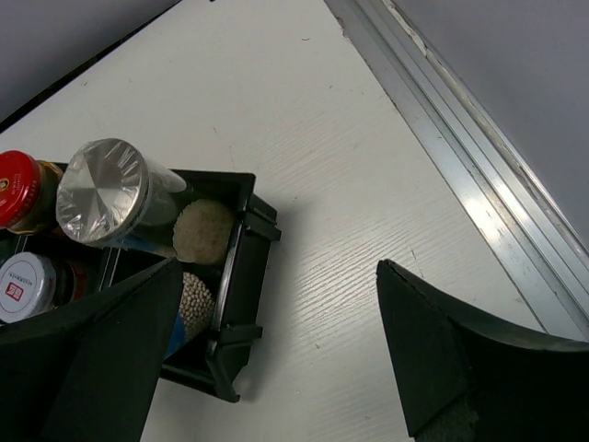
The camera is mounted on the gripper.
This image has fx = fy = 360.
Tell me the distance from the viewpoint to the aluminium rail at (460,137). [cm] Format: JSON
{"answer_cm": 33.0}
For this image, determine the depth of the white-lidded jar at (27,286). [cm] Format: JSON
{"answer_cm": 30.4}
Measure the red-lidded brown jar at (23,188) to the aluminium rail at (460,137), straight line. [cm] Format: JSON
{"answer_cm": 36.8}
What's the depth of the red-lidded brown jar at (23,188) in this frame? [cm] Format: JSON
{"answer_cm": 27.0}
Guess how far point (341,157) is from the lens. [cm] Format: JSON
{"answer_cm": 34.3}
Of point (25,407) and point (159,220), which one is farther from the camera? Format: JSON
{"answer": "point (159,220)"}
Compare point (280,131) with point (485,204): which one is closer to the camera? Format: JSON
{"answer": "point (485,204)"}
